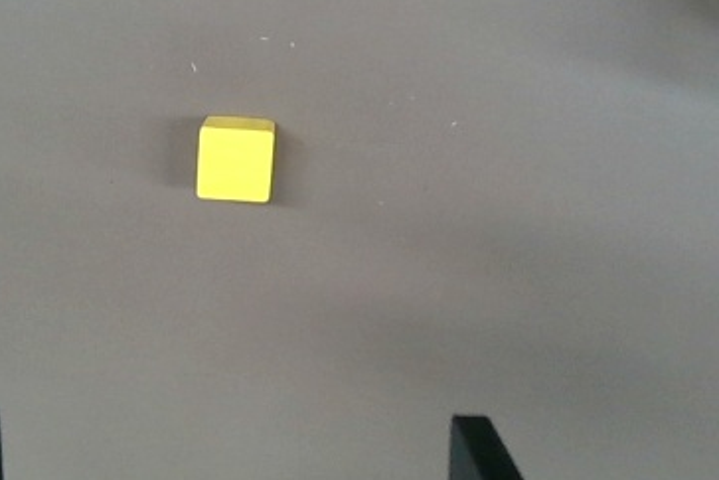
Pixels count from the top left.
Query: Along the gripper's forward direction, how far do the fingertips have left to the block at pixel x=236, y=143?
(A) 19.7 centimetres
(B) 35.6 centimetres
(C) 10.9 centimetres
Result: B
